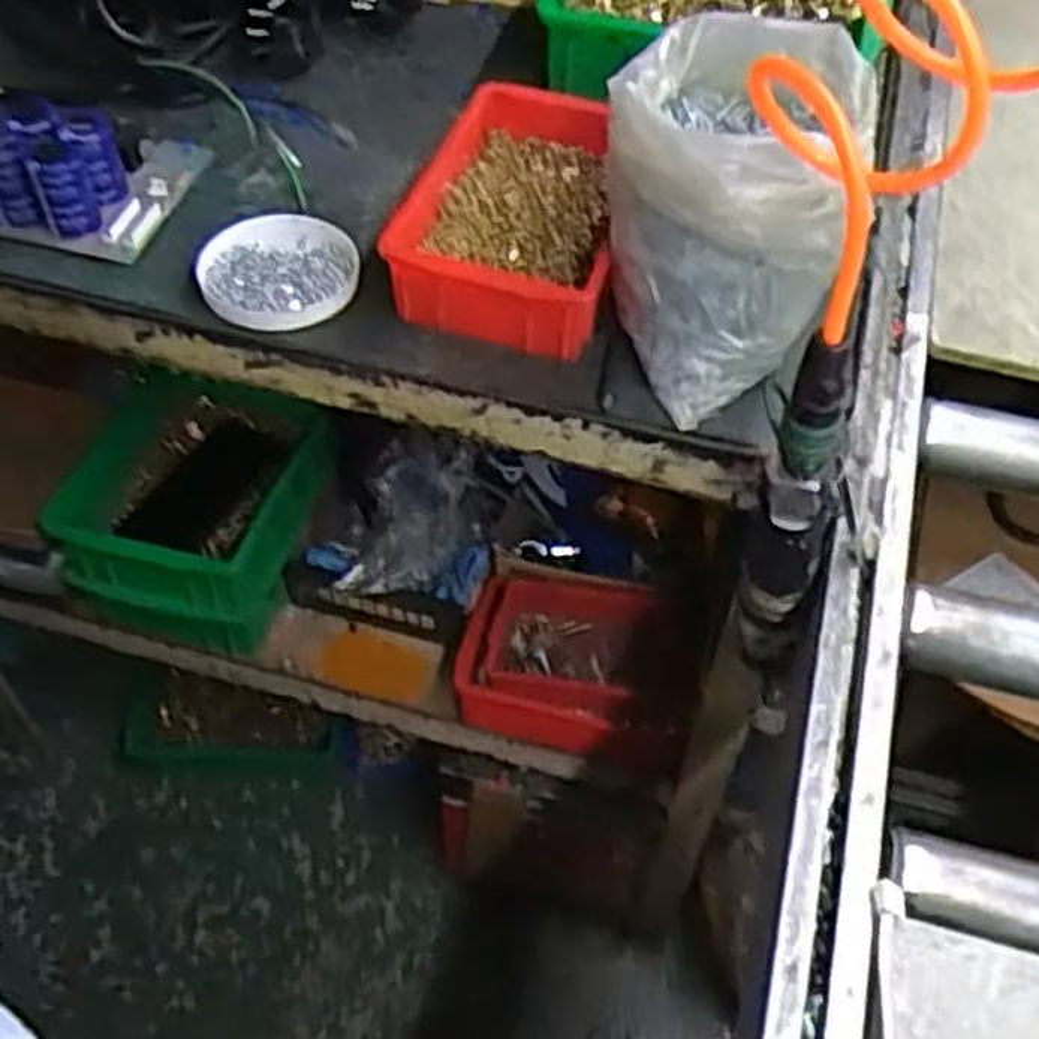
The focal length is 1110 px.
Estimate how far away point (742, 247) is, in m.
0.572
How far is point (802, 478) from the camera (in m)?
0.585
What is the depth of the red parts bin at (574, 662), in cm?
96.3
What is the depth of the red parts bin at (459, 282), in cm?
72.6
